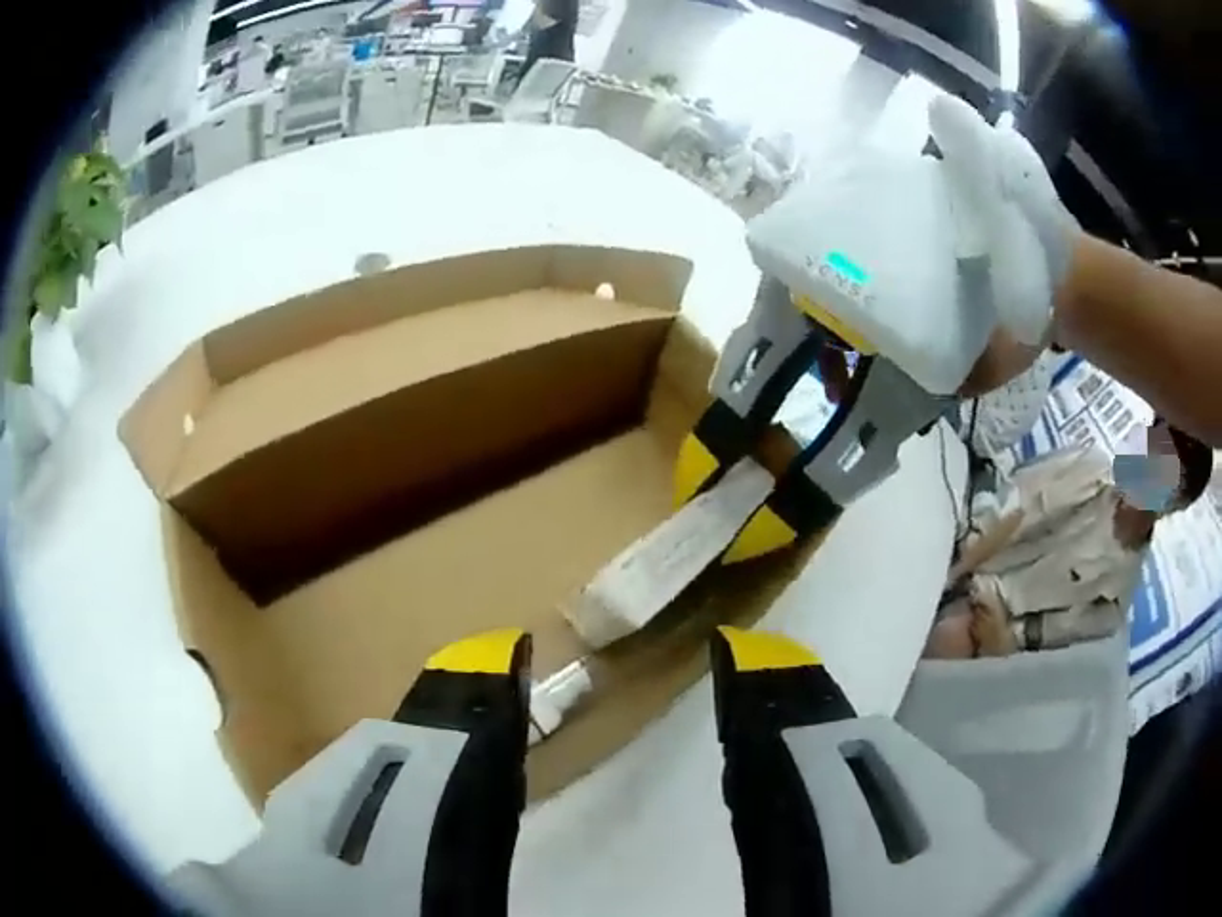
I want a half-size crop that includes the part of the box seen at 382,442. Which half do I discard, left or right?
right
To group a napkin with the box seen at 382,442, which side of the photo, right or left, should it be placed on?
left
